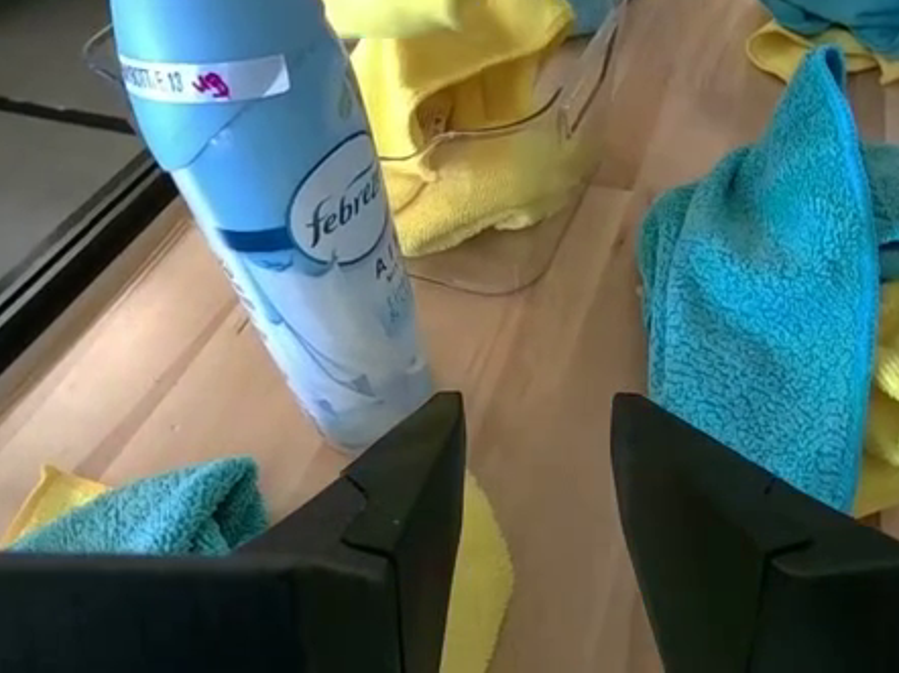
### How far would the fingers have to move in a straight line to touch the teal towel at <188, 511>? Tell me briefly.
It measures 15.6 cm.

### In the picture from the camera on the wrist, what's the up/down difference between the yellow towel at <775, 45> and the gripper's direction line? Tell me briefly.
Estimate: 7.5 cm up.

### Find the gripper displacement, left-right and up-down in the camera view, that aligns it with the bottle at <238, 76>. Tell me briefly.
Slide 6.6 cm left and 5.5 cm up.

### Relative to the TCP, is the yellow towel at <775, 45> off to the right? True or false?
True

### How far ahead, along the approach direction, is the yellow towel at <775, 45> from the gripper fingers? Tell me briefly.
Around 39.1 cm to go.

